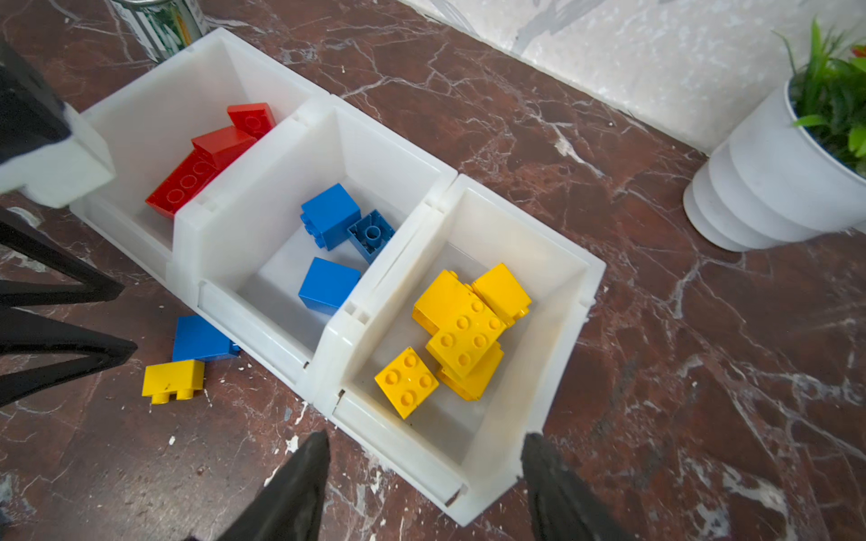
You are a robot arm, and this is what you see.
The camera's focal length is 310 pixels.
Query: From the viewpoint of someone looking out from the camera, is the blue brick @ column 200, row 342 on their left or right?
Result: Left
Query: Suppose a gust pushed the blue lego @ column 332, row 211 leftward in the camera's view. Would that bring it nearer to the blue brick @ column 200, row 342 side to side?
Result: Yes
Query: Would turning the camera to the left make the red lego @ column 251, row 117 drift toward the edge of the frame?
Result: No
